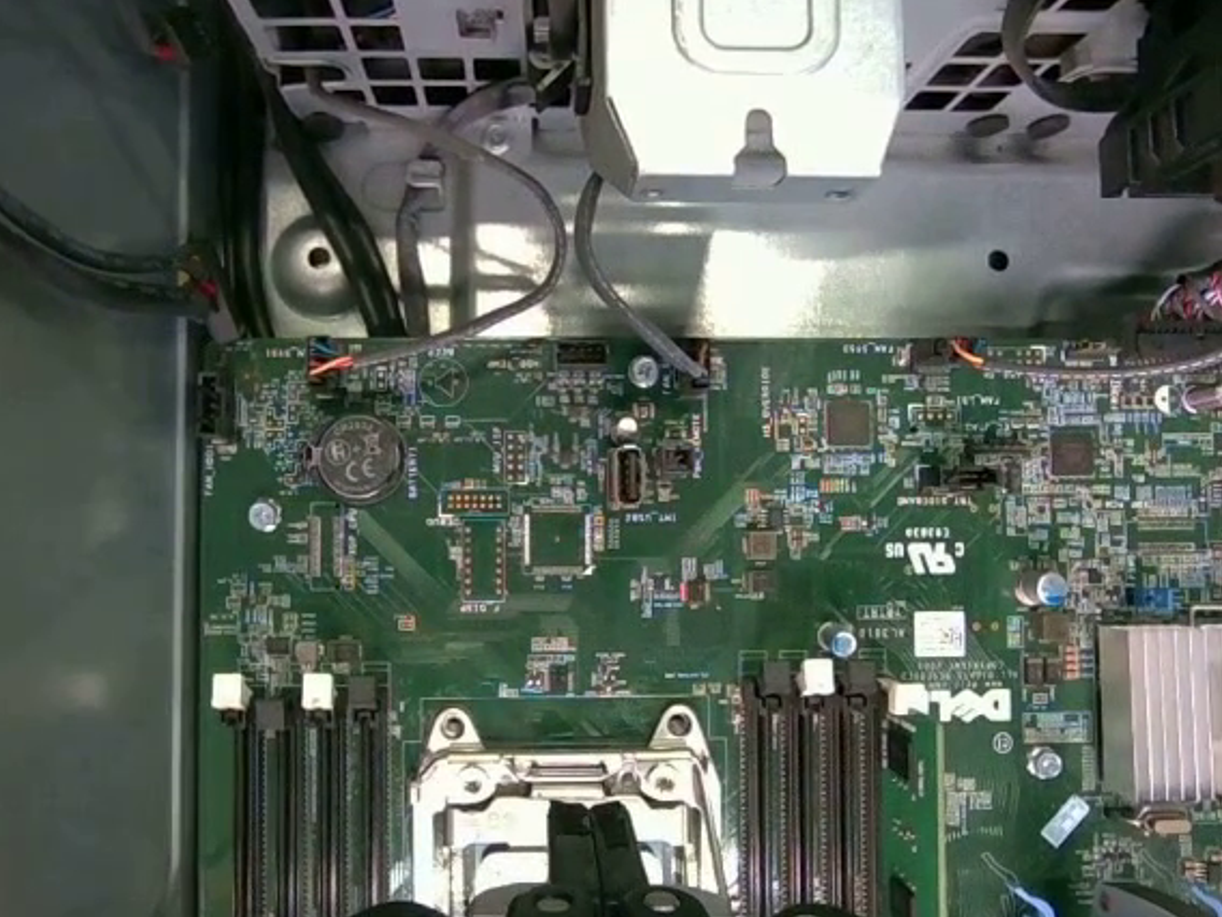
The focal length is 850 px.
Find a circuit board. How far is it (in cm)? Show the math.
Pixel: (558, 539)
Edges: (201, 657), (1096, 665)
Apparent size = √((1096 - 201)² + (665 - 657)²) = 895 px
Actual size ≈ 22.5 cm
Distance from the camera = focal length × actual size / apparent size = 850 × 22.5 / 895 = 21.4 cm
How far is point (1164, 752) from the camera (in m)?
0.204
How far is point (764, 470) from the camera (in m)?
0.215
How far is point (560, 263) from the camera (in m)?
0.194
